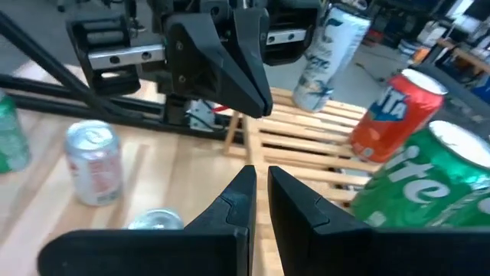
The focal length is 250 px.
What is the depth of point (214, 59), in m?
0.154
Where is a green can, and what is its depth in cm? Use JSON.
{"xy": [417, 195], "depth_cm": 19.8}
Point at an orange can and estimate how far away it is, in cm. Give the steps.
Location: (392, 115)
Edges: (357, 155), (430, 77)
Apparent span = √((430 - 357)² + (155 - 77)²) = 107 px
Real span ≈ 13.2 cm
Depth = focal length × real span / apparent span = 250 × 13.2 / 107 = 30.8 cm
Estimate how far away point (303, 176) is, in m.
0.297
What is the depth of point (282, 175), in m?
0.093
